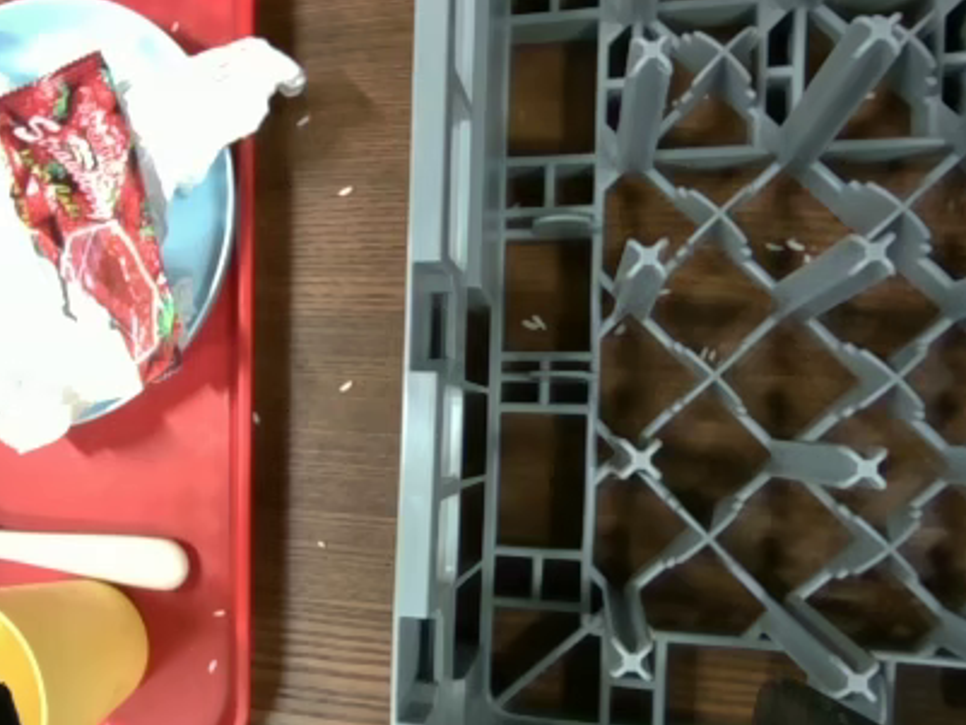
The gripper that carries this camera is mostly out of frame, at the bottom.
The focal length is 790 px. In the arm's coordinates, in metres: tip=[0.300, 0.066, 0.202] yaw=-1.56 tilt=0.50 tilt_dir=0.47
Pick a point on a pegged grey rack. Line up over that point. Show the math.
Pegged grey rack: pixel (772, 357)
Spot straight below the gripper: (509, 526)
Error right in the picture ≈ 0.093 m
Error up in the picture ≈ 0.063 m
Picture right, in the arm's axes = (cos(yaw), sin(yaw)) = (cos(-1.56), sin(-1.56)) = (0.011, -1.000)
Picture up, in the arm's axes = (-sin(yaw), cos(yaw)) = (1.000, 0.011)
Move = error right × picture right + error up × picture up = 0.093 × (0.011, -1.000) + 0.063 × (1.000, 0.011) = (0.064, -0.092) m
Target = tip + move = (0.300, 0.066) + (0.064, -0.092) = (0.364, -0.026) m
Length of the move = √(0.064² + (-0.092)²) = 0.112 m
Lined up before the move (within 0.02 m)? 0.112 ≥ 0.02, so no
